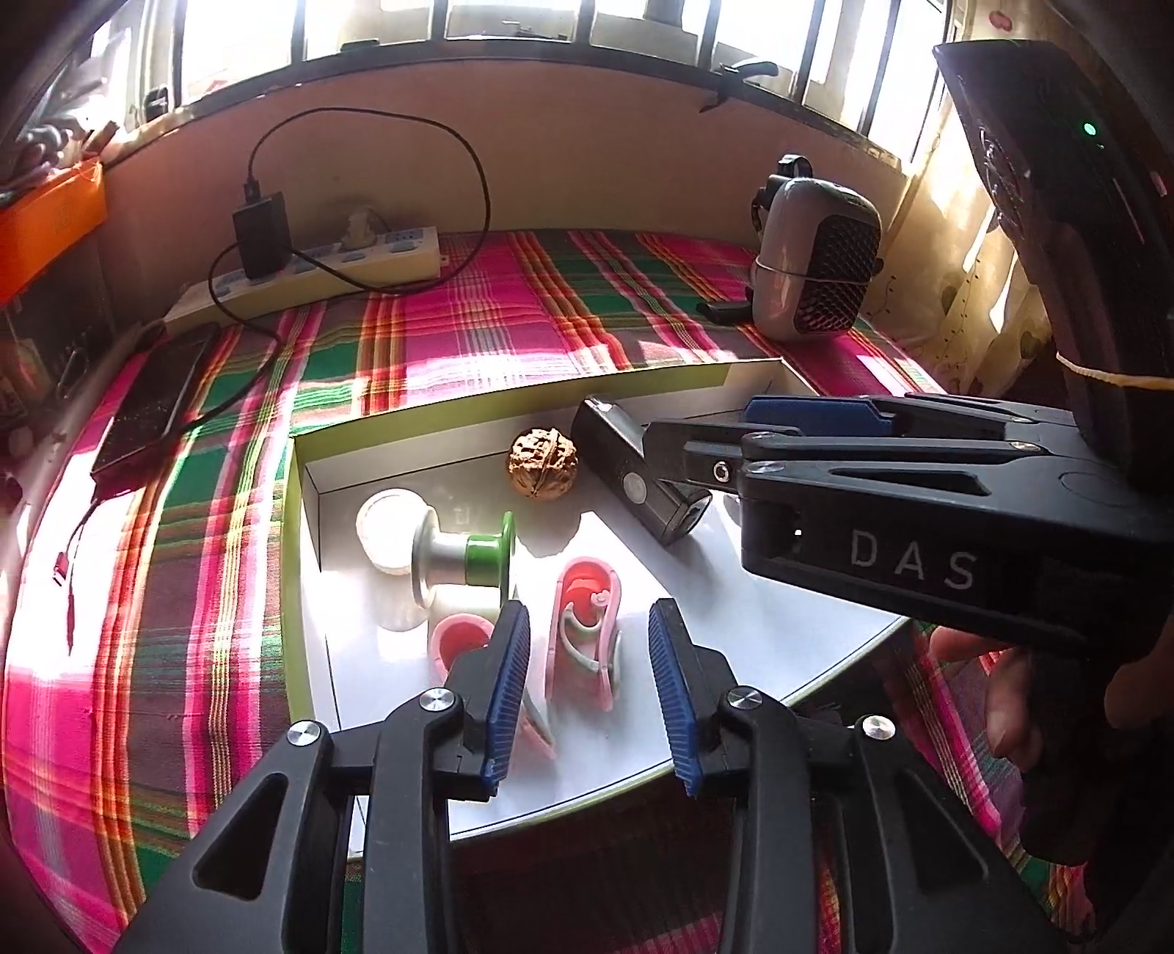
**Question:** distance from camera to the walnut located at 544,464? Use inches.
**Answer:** Approx. 6.6 inches.

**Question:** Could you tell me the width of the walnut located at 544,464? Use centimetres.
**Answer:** Approx. 2.8 centimetres.

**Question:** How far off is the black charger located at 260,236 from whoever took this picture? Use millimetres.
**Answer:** Approx. 244 millimetres.

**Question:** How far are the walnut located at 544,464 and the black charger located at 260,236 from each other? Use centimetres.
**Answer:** Approx. 32.1 centimetres.

